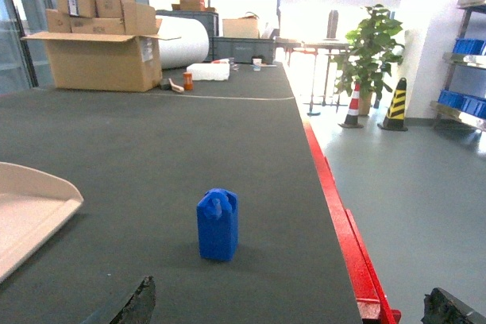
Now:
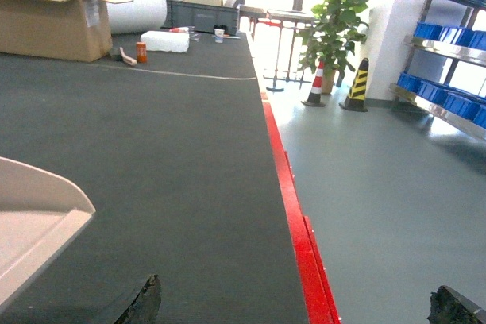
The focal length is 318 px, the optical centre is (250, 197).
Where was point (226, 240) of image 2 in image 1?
[272, 227]
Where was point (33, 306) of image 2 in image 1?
[109, 273]
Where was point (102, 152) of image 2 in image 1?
[157, 161]
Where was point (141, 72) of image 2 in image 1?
[188, 98]
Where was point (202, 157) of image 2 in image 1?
[246, 163]
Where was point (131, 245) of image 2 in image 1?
[187, 231]
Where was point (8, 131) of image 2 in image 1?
[80, 147]
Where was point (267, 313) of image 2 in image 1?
[313, 285]
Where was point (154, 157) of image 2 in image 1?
[203, 164]
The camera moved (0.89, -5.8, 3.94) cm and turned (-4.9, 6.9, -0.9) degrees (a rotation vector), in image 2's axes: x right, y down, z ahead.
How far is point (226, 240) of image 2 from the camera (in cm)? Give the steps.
Match in image 1: (272, 227)
Lens distortion: small
Without the rotation = (272, 227) rotated by (4.9, -6.9, 0.9) degrees = (233, 200)
Shift in y = 200 - 240 = -40 px
Pixels from centre = 200 - 197 = 3 px
Depth = (focal length * move down - pixels from centre * move ahead) / shift = (318 * (-5.8) - 3 * 3.94) / (-40) = (-1844.4 - 11.82) / (-40) = -1856.22 / (-40) = 46.4 cm
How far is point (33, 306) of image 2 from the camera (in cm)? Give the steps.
Match in image 1: (109, 273)
Lens distortion: small
Without the rotation = (109, 273) rotated by (4.9, -6.9, 0.9) degrees = (62, 246)
Shift in y = 246 - 306 = -60 px
Pixels from centre = 246 - 197 = 49 px
Depth = (focal length * move down - pixels from centre * move ahead) / shift = (318 * (-5.8) - 49 * 3.94) / (-60) = (-1844.4 - 193.06) / (-60) = -2037.46 / (-60) = 34.0 cm
